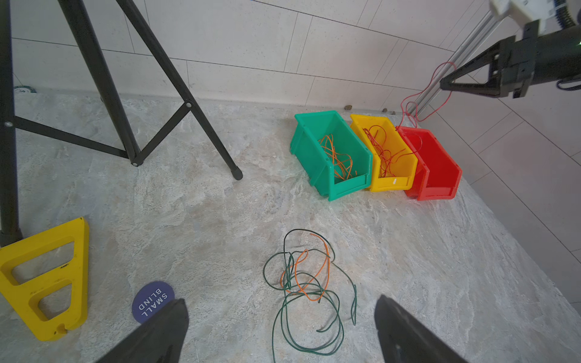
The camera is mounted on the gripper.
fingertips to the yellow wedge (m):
0.313
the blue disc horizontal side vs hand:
left
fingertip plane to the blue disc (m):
0.111
